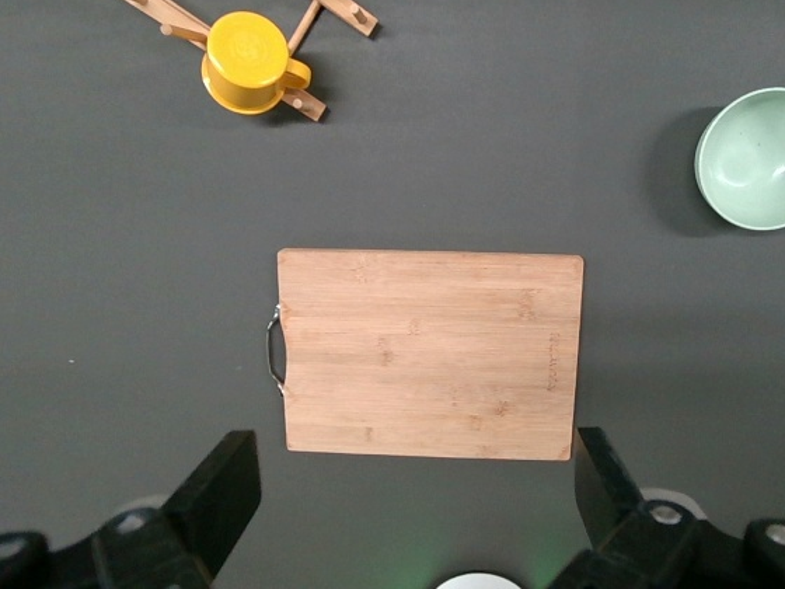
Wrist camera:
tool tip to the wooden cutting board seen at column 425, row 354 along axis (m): 0.435
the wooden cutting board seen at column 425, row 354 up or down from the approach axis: down
